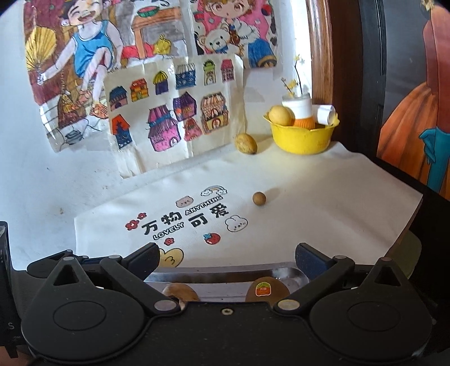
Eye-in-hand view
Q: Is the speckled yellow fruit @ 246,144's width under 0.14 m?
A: yep
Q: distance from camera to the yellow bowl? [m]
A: That's 0.511 m.
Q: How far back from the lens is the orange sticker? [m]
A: 0.226 m, roughly.
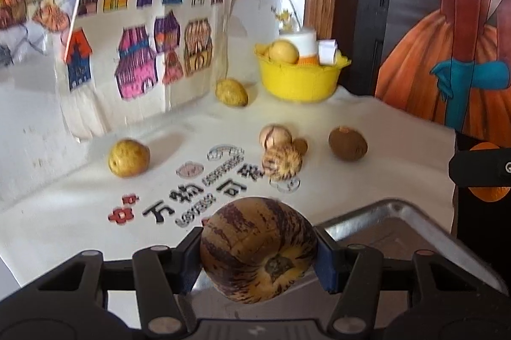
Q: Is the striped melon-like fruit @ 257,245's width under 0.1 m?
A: yep
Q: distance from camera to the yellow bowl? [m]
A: That's 0.636 m.
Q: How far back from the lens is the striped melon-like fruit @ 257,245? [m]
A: 0.117 m, roughly.
